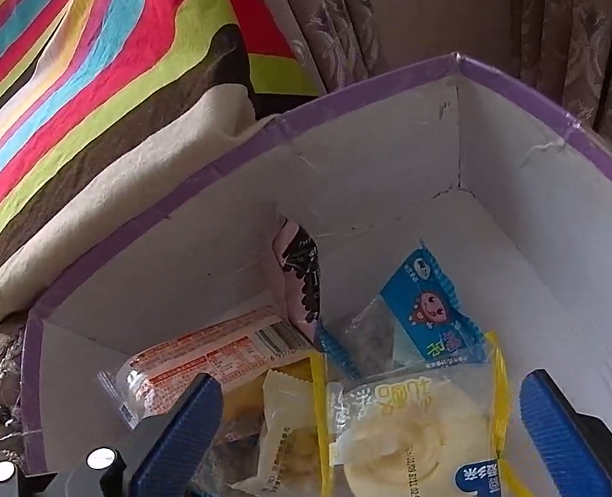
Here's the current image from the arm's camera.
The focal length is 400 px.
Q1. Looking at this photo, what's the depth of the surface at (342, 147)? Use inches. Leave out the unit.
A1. 8.5

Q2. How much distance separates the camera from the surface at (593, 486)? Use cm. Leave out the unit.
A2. 5.4

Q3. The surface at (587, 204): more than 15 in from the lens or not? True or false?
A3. false

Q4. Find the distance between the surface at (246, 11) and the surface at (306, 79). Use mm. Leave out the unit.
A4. 136

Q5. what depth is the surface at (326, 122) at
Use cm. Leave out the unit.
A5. 20.0

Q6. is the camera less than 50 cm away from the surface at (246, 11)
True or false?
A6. true

